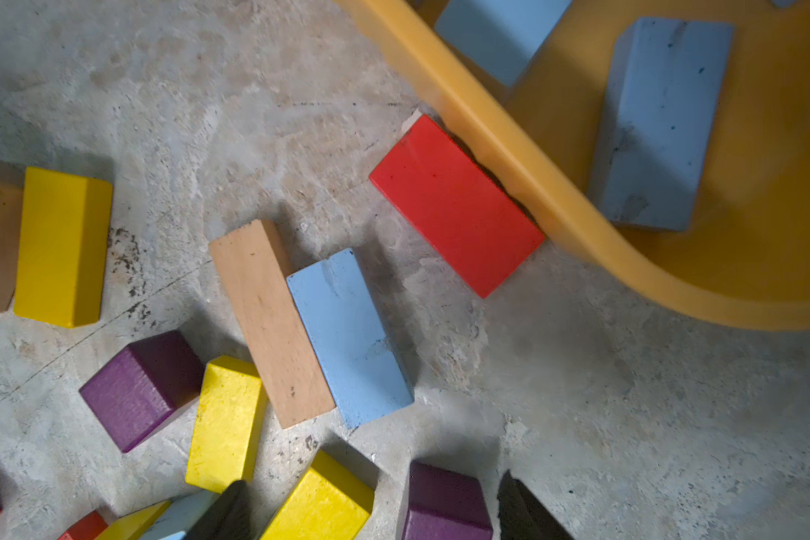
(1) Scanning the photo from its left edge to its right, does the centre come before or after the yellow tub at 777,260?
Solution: before
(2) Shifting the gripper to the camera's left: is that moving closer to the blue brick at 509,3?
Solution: no
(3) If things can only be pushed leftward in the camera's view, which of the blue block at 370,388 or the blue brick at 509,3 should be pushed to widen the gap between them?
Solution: the blue block
